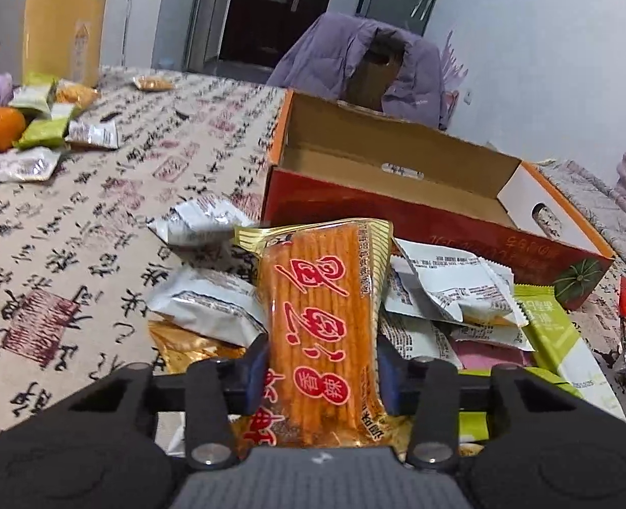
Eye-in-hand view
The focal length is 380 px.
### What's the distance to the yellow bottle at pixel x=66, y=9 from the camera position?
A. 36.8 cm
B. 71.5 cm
A.

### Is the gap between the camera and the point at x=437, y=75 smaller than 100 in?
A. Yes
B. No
A.

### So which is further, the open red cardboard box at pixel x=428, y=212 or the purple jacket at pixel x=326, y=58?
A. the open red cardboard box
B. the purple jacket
B.

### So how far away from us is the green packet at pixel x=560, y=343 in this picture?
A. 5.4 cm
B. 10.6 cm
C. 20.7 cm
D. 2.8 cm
C.

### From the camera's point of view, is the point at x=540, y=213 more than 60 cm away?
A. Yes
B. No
B.

